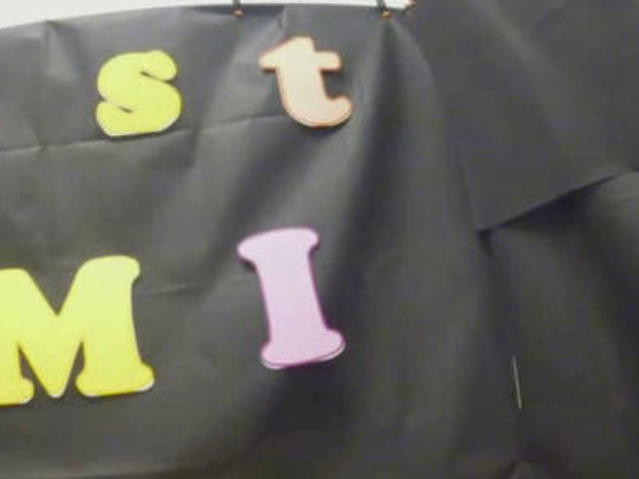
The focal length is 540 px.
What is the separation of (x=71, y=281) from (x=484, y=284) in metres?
0.869

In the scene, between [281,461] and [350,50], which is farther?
[350,50]

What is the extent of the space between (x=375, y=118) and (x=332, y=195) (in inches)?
10.00

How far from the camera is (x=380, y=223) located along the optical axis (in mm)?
1140

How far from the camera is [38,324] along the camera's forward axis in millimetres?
907

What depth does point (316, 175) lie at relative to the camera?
114.4 centimetres

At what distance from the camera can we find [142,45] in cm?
116.6

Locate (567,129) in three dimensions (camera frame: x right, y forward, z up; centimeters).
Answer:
(46.0, 88.3, 23.8)

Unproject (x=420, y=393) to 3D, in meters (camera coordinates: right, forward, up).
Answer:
(0.214, 1.029, -0.350)

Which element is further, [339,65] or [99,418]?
[339,65]

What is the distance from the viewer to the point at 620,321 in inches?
30.96

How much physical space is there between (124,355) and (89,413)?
0.145 meters

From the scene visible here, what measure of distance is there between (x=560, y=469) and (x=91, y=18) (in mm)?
1585

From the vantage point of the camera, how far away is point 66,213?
0.999 m

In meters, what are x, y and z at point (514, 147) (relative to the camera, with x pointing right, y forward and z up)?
(0.406, 1.034, 0.221)

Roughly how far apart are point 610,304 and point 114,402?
923 millimetres

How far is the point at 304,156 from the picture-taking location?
45.69 inches

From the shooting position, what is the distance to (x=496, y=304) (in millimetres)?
1119

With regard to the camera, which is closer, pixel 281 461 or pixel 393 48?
pixel 281 461

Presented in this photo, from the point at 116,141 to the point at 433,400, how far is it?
91.5cm

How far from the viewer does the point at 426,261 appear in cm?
112.0
